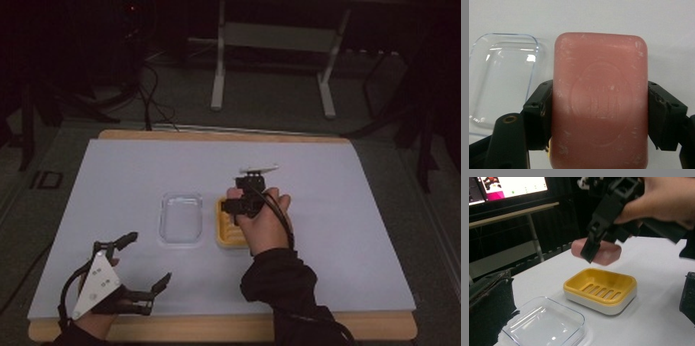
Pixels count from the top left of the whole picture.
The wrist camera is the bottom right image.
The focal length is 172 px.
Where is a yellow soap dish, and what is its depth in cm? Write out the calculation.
Location: (600, 289)
Edge pixels: (563, 283), (632, 298)
Size in pixels = √((632 − 563)² + (298 − 283)²) = 71 px
Real size ≈ 13.8 cm
Distance = focal length × real size / size in pixels = 172 × 13.8 / 71 = 33.4 cm
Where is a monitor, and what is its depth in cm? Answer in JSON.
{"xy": [481, 190], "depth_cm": 150.0}
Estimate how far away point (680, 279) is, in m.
0.355
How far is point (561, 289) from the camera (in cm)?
40.0
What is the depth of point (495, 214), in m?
1.294
